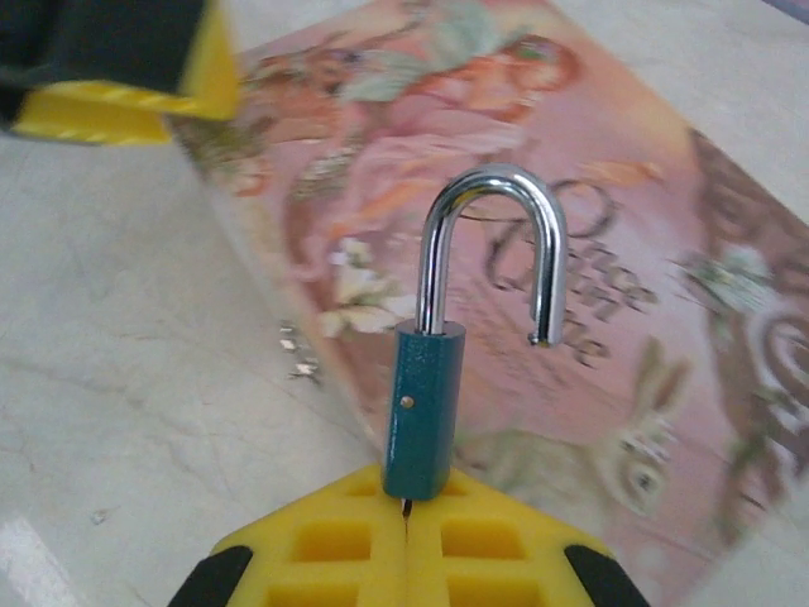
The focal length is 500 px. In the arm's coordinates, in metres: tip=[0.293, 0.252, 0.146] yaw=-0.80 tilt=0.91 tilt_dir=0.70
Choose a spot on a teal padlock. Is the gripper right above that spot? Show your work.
Teal padlock: at (425, 391)
Going straight down, the gripper lands at: (406, 492)
Offset right in the picture ≈ 0.000 m
Offset up in the picture ≈ 0.011 m
Picture right, in the arm's axes = (cos(yaw), sin(yaw)) = (cos(-0.80), sin(-0.80)) = (0.697, -0.717)
Picture up, in the arm's axes = (-sin(yaw), cos(yaw)) = (0.717, 0.697)
Move = offset right * picture right + offset up * picture up = 0.000 * (0.697, -0.717) + 0.011 * (0.717, 0.697) = (0.008, 0.008) m
Goal = tip + move = (0.293, 0.252) + (0.008, 0.008) = (0.301, 0.260) m
Length of the move = sqrt(0.008^2 + 0.008^2) = 0.011 m
Lined up (within 0.02 m)? 0.011 < 0.02, so yes
